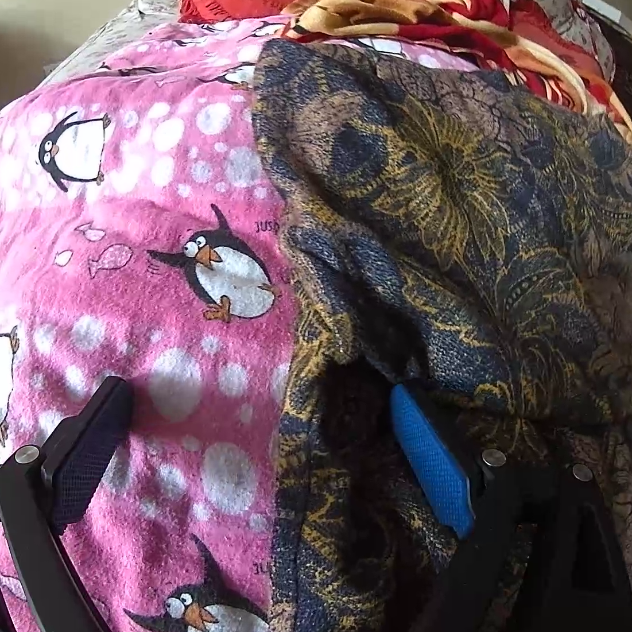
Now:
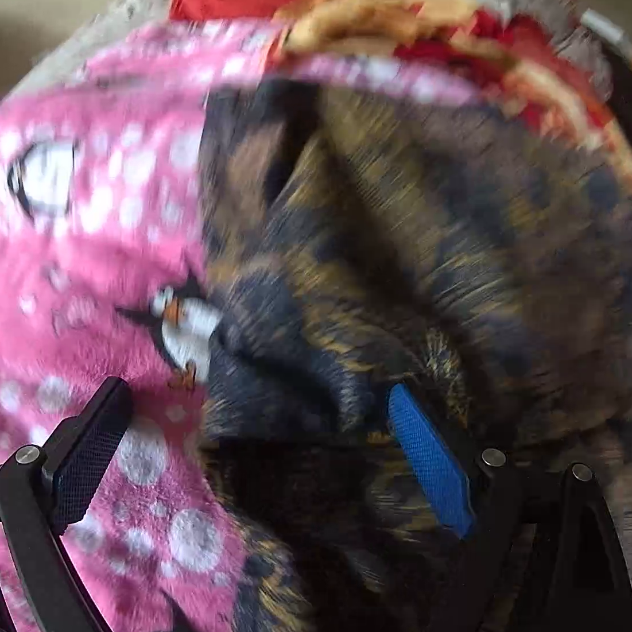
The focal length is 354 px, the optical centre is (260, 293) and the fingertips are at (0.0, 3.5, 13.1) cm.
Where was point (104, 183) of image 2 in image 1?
[134, 151]
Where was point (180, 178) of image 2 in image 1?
[208, 142]
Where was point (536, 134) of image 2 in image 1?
[542, 96]
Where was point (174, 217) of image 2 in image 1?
[204, 175]
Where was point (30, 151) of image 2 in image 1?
[61, 128]
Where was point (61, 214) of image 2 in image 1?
[93, 181]
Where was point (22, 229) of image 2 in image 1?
[54, 197]
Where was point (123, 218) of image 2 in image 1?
[154, 179]
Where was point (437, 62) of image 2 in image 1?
[437, 45]
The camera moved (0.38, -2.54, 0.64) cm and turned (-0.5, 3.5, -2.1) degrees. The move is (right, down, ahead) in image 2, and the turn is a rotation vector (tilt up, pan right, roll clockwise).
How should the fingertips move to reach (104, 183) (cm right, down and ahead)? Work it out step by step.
Match in image 1: (134, 151)
Lens distortion: too large to triangulate
Depth: about 15.9 cm
Right of the camera: about -7.8 cm
Down from the camera: about -5.5 cm
Offset = (right, down, depth) - fingertips = (-7.8, -5.5, 15.9) - (0.0, 3.5, 13.1) = (-7.8, -9.0, 2.8) cm
If I closed now, would that point be between the fingertips? no
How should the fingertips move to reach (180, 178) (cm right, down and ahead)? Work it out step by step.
Match in image 1: (208, 142)
Lens distortion: too large to triangulate
Depth: about 15.6 cm
Right of the camera: about -3.7 cm
Down from the camera: about -5.3 cm
Offset = (right, down, depth) - fingertips = (-3.7, -5.3, 15.6) - (0.0, 3.5, 13.1) = (-3.7, -8.8, 2.5) cm
If I closed now, would that point be between the fingertips? no
